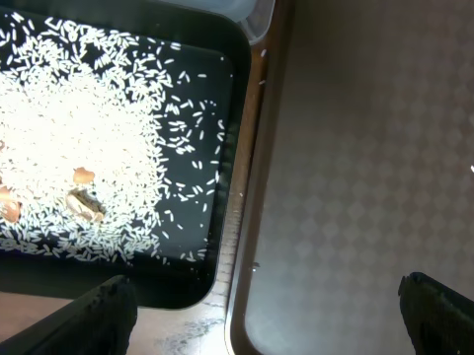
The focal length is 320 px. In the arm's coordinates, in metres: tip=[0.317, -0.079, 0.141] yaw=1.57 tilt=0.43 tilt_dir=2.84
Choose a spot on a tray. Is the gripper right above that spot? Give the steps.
Tray: pixel (172, 280)
Where the gripper would land: (238, 214)
Offset right in the picture: about -0.049 m
Offset up in the picture: about -0.049 m
Picture right, in the arm's axes = (cos(yaw), sin(yaw)) = (cos(1.57), sin(1.57)) = (0.001, 1.000)
Picture up, in the arm's axes = (-sin(yaw), cos(yaw)) = (-1.000, 0.001)
Move = offset right * picture right + offset up * picture up = -0.049 * (0.001, 1.000) + (-0.049) * (-1.000, 0.001) = (0.049, -0.049) m
Goal = tip + move = (0.317, -0.079) + (0.049, -0.049) = (0.366, -0.128) m
Distance to move = sqrt(0.049^2 + (-0.049)^2) = 0.069 m
Lined up (within 0.02 m)? 0.069 >= 0.02, so no
